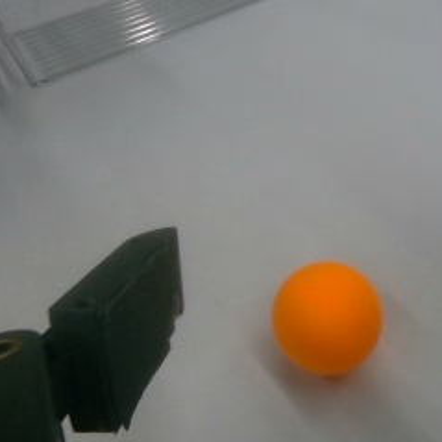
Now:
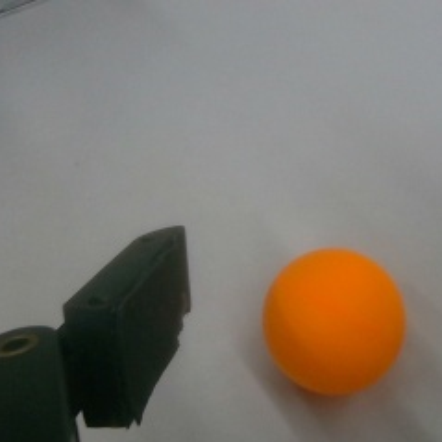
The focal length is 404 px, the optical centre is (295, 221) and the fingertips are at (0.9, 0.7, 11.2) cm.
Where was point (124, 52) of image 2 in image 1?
[148, 111]
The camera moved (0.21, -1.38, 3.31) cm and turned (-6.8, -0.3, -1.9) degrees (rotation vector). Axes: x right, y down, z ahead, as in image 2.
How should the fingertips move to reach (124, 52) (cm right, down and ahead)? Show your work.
Same point in image 1: (148, 111)
Lens distortion: small
With the camera's turn undone = (148, 111) rotated by (6.8, 0.3, 1.9) degrees = (149, 53)
Shift in x = 149 - 124 = 25 px
Pixels from centre = 149 - 295 = -146 px
Depth = (focal length * move right - pixels from centre * move ahead) / shift = (404 * 0.21 - (-146) * 3.31) / 25 = (84.84 - (-483.26)) / 25 = 568.1 / 25 = 22.7 cm
Right of the camera = (x - centre x) * depth / focal length = (124 - 295) * 22.7 / 404 = -9.6 cm
Down from the camera = (y - centre y) * depth / focal length = (52 - 221) * 22.7 / 404 = -9.5 cm
Offset = (right, down, depth) - fingertips = (-9.6, -9.5, 22.7) - (0.9, 0.7, 11.2) = (-10.5, -10.2, 11.5) cm
Would closing now pinch that exact spot? no
